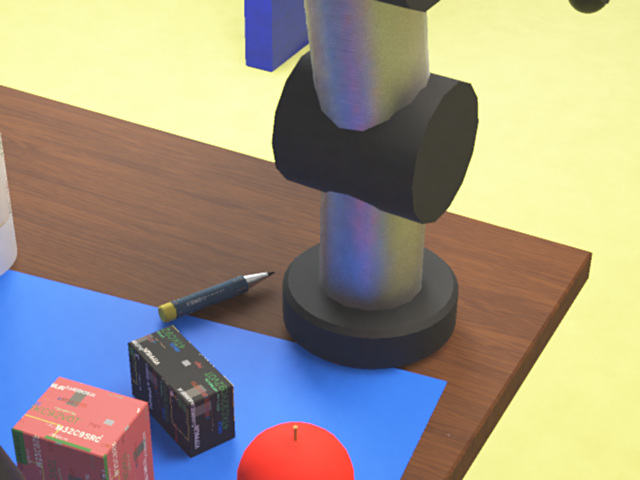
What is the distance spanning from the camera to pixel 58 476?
2.438ft

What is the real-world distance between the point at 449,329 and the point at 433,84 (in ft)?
0.638

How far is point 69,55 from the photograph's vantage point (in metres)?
2.947

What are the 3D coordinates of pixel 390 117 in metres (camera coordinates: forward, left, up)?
(0.825, -0.045, 0.078)

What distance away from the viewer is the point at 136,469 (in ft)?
2.505

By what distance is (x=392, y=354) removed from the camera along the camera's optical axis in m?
0.907

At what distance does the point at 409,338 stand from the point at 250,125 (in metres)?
1.815

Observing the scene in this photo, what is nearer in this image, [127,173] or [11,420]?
[11,420]

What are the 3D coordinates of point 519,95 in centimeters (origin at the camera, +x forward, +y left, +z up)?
(280.6, -43.3, 31.4)

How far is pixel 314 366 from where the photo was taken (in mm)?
919

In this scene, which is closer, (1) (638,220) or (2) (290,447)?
(2) (290,447)

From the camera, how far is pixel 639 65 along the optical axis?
2935 mm

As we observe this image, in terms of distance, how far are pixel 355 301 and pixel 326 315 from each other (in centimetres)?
2.3

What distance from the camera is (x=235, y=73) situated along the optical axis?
2.880 meters

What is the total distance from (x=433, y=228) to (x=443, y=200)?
195 millimetres

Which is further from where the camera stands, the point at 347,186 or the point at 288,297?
the point at 288,297

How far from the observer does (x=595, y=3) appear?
1.181m

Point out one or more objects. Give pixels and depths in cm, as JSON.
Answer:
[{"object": "marker", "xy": [209, 296], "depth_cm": 96.9}]
